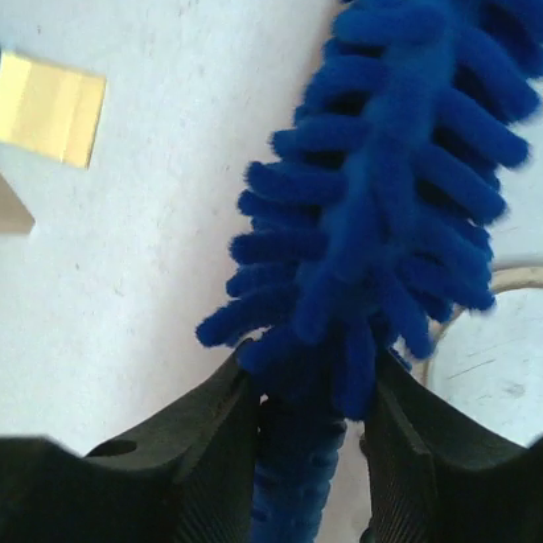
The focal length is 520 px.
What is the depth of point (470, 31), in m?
0.101
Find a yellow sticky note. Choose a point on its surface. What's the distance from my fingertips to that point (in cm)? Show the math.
Where the fingertips would meet: pixel (311, 351), depth ≈ 14.9 cm
Yellow sticky note: pixel (45, 110), depth ≈ 29.8 cm
Forward = object depth - fingertip depth = 29.8 - 14.9 = 14.9 cm
Right of the fingertips ≈ -15.6 cm
Down from the fingertips ≈ -12.1 cm
Straight-line distance = √(forward² + right² + down²) = √(14.9² + (-15.6)² + (-12.1)²) = 24.7 cm
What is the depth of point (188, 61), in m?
0.259
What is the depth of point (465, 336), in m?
0.207
